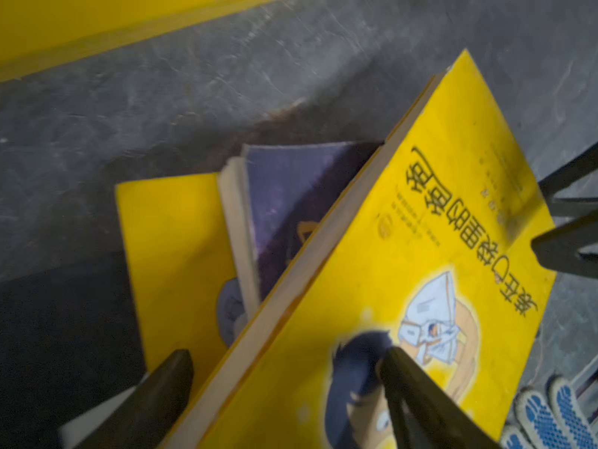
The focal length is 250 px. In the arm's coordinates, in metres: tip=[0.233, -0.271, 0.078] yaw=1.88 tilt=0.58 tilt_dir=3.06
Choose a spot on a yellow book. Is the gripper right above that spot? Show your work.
Yellow book: pixel (181, 272)
Going straight down, the gripper lands at: (279, 366)
Gap right in the image ≈ -0.037 m
Gap up in the image ≈ 0.033 m
Image right, in the arm's axes = (cos(yaw), sin(yaw)) = (cos(1.88), sin(1.88)) = (-0.304, 0.953)
Image up, in the arm's axes = (-sin(yaw), cos(yaw)) = (-0.953, -0.304)
Move = gap right * image right + gap up * image up = -0.037 * (-0.304, 0.953) + 0.033 * (-0.953, -0.304) = (-0.020, -0.045) m
New position = tip + move = (0.233, -0.271) + (-0.020, -0.045) = (0.213, -0.316) m
Length of the move = sqrt((-0.020)^2 + (-0.045)^2) = 0.049 m
Lined up (within 0.02 m)? 0.049 >= 0.02, so no
